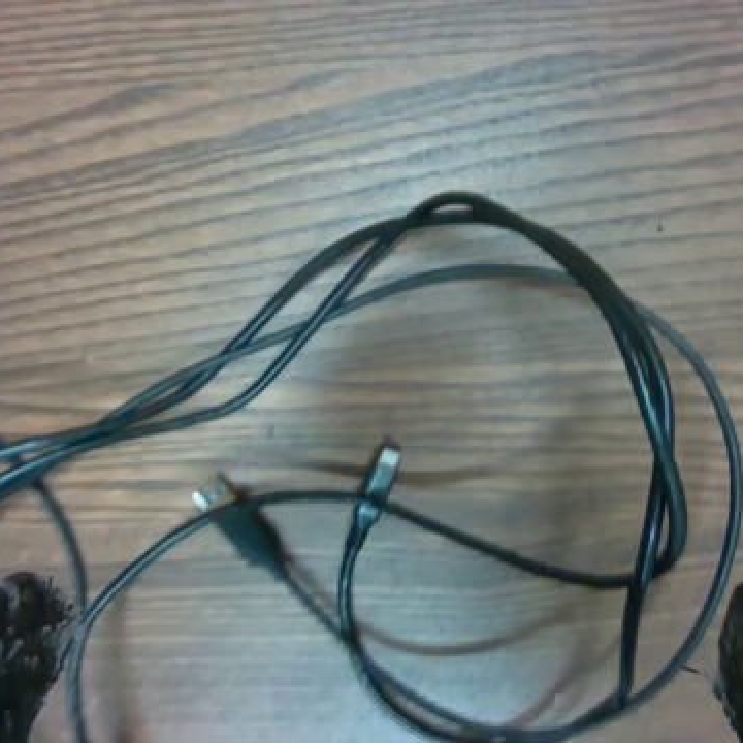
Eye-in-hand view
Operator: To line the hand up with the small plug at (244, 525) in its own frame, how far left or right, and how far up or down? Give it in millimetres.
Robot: Left: 64 millimetres, down: 99 millimetres
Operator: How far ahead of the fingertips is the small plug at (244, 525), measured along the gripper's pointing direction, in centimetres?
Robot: 14.8 centimetres
